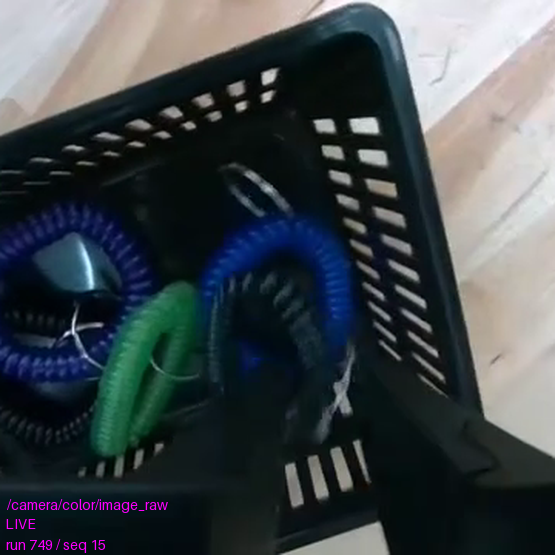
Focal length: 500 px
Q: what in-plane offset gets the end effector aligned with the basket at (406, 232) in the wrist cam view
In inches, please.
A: 0.7 in to the right and 1.1 in up
